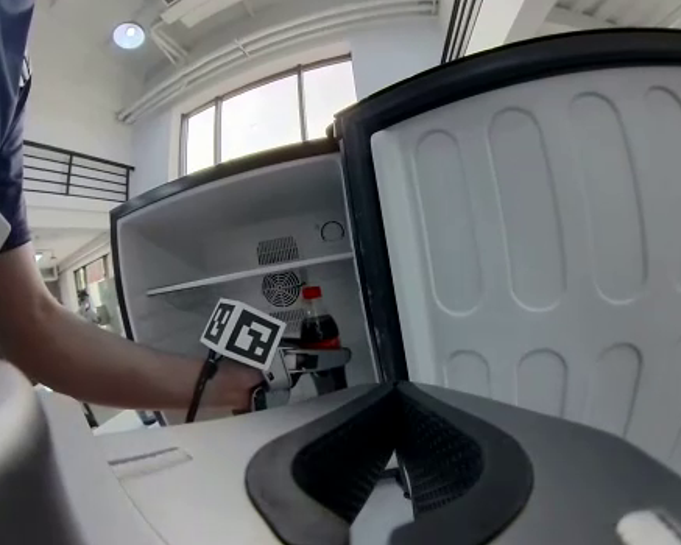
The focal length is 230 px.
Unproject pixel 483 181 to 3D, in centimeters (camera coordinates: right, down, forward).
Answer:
(9.9, -6.6, 13.9)

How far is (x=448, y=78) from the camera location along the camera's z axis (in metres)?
0.131

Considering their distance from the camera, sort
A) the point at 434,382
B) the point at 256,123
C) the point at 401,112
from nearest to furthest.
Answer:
the point at 401,112
the point at 434,382
the point at 256,123

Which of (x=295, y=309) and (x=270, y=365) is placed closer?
(x=270, y=365)

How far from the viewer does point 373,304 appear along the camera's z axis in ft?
0.663

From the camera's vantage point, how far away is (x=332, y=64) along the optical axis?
3.295 metres

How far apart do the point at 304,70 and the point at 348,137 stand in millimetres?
4709

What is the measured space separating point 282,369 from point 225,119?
5138 mm

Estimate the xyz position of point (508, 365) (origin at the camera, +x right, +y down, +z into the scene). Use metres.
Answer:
(0.125, 0.073, 0.143)

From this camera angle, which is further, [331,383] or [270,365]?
[331,383]

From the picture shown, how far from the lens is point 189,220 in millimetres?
378

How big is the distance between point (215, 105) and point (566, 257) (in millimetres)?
5648

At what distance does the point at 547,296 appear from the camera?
0.120 meters

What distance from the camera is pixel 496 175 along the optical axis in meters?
0.132

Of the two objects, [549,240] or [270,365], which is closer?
[549,240]

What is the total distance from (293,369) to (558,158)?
0.360 metres

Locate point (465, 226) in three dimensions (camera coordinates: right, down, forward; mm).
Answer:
(89, -34, 153)

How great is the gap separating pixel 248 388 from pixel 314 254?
27.3 centimetres

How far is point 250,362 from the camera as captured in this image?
277mm

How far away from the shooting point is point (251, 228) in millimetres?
495

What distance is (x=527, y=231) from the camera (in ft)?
0.408

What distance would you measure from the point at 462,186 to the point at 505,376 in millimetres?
153

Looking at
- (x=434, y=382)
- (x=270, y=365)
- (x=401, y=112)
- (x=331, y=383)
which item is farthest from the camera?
(x=331, y=383)
